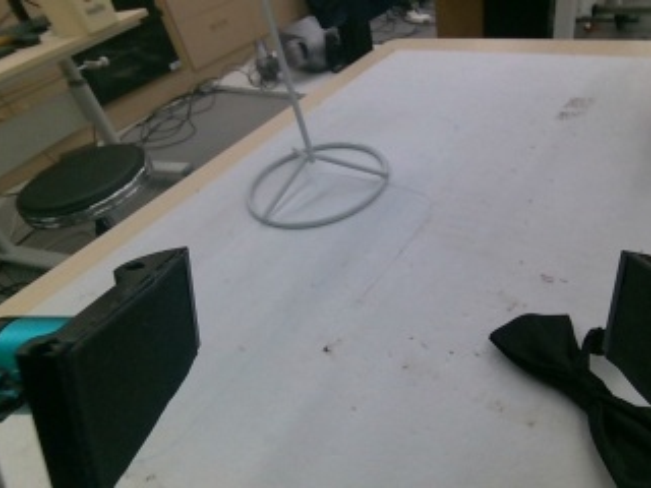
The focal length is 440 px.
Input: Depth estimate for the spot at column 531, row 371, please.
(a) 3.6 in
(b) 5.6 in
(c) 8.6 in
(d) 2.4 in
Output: c
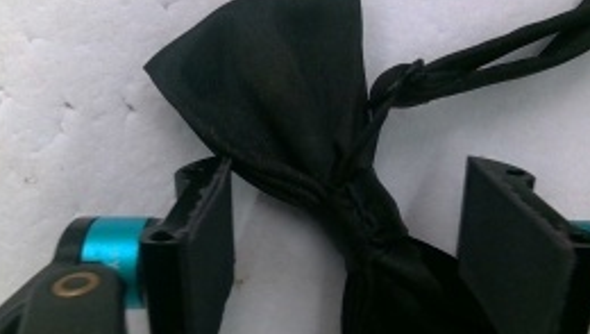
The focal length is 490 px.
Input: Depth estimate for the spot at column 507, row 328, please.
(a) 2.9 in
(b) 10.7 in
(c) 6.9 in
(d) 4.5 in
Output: a
